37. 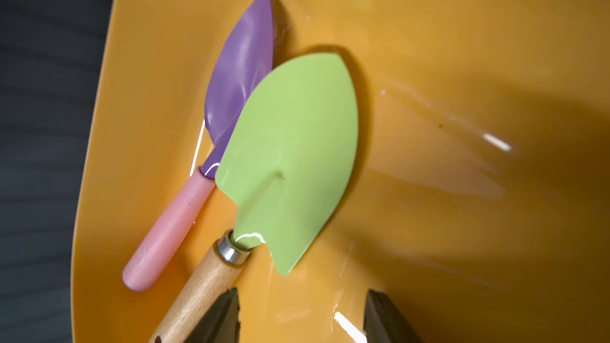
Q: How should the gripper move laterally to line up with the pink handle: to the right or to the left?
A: left
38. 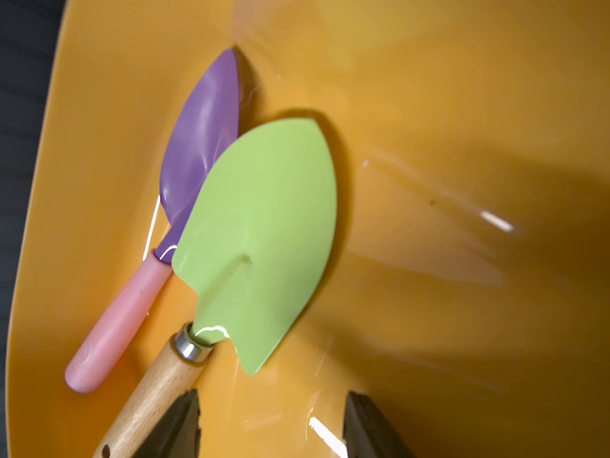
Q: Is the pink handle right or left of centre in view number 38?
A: left
